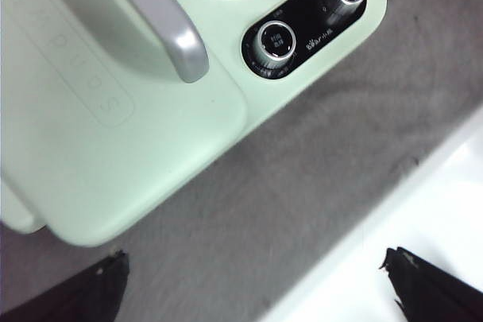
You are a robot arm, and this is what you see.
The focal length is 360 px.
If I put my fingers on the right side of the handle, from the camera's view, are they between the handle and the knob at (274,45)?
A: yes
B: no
A
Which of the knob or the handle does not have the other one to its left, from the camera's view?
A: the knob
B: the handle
B
